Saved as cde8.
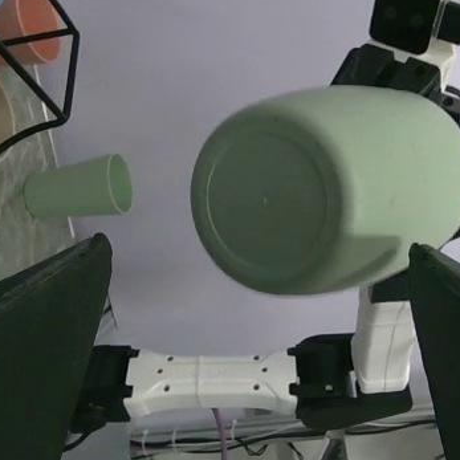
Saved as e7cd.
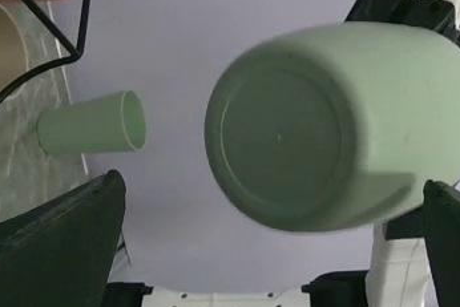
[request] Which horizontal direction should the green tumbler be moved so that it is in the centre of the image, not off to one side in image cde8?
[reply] Right
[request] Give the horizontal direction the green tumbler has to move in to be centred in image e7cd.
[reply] Right
